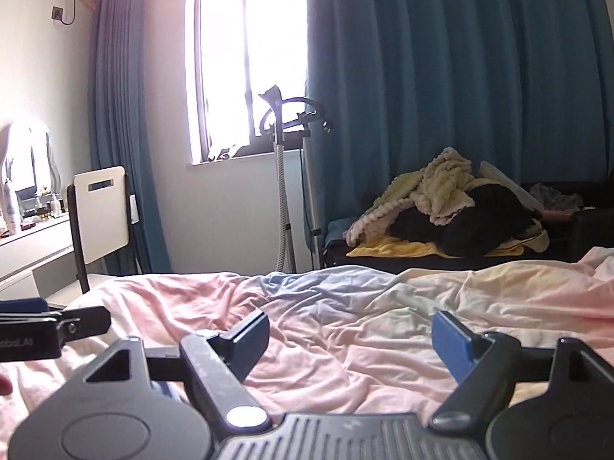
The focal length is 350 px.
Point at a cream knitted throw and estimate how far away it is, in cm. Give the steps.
Location: (436, 187)
Endpoints: (347, 243), (470, 172)
Size in the image = √((470 − 347)² + (243 − 172)²) = 142 px
Actual size ≈ 58.8 cm
Depth = focal length × actual size / size in the image = 350 × 58.8 / 142 = 144.9 cm
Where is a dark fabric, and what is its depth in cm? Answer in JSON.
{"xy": [118, 137], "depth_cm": 166.8}
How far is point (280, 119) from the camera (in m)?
1.346
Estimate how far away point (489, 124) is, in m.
1.526
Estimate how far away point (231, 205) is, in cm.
183.2
